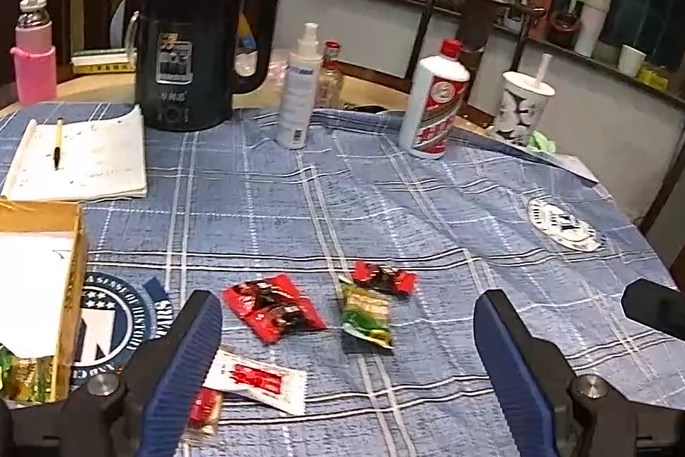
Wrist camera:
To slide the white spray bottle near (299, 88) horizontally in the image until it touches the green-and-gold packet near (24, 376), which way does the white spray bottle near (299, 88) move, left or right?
Left.
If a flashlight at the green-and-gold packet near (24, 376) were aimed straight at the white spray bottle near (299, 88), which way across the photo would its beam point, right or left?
Right.
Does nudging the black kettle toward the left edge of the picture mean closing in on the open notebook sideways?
Yes.
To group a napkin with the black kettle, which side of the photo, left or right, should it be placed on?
Left.
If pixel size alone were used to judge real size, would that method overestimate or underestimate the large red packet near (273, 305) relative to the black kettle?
Overestimate.
